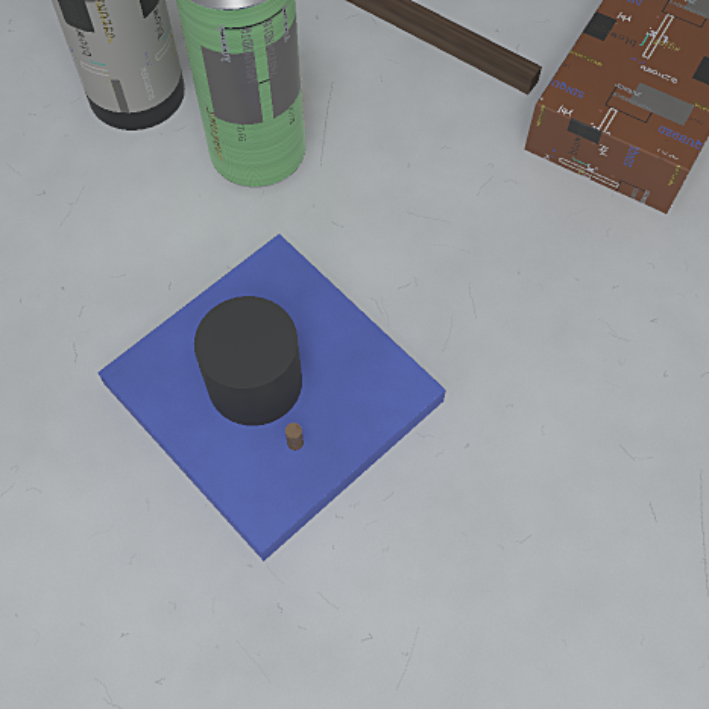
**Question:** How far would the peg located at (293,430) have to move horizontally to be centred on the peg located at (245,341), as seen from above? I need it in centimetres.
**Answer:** 3.7

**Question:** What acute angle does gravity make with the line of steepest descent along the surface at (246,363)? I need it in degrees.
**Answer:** 90

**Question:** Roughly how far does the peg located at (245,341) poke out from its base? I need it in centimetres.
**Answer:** 4.2

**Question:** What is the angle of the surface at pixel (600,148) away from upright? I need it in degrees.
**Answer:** 0

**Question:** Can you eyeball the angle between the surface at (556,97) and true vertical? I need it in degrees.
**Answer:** 90

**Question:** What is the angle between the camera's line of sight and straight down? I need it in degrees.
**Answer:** 26

